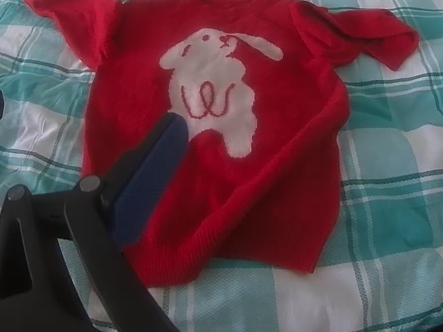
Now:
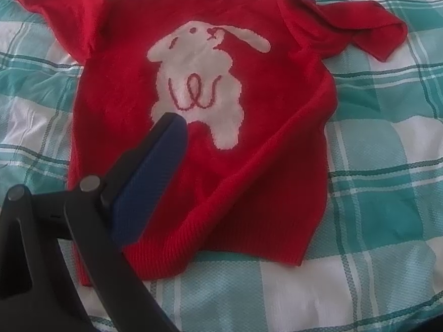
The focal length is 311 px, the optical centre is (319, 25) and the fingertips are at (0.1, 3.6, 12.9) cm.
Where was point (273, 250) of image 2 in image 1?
[286, 258]
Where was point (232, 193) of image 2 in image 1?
[246, 202]
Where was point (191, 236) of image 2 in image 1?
[205, 244]
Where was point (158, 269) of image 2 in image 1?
[171, 276]
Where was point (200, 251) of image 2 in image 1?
[213, 259]
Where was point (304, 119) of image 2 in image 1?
[317, 127]
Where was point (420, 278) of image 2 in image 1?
[429, 285]
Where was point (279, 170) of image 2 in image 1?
[292, 179]
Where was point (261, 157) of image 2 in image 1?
[275, 165]
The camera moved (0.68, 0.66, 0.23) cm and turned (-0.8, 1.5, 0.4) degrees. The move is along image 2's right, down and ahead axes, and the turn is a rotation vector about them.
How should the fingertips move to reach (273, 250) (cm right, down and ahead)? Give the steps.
In image 1: (286, 258)
Lens distortion: too large to triangulate
Estimated depth ≈ 22.3 cm
Right of the camera ≈ -4.1 cm
Down from the camera ≈ 20.2 cm
From the fingertips = (right, down, depth) - fingertips = (-4.1, 20.2, 22.3) - (0.1, 3.6, 12.9) = (-4.2, 16.6, 9.4) cm
Between the fingers? no
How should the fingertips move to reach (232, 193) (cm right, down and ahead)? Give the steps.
In image 1: (246, 202)
Lens distortion: too large to triangulate
Estimated depth ≈ 24.4 cm
Right of the camera ≈ -7.9 cm
Down from the camera ≈ 15.2 cm
From the fingertips = (right, down, depth) - fingertips = (-7.9, 15.2, 24.4) - (0.1, 3.6, 12.9) = (-8.0, 11.6, 11.5) cm
Between the fingers? no
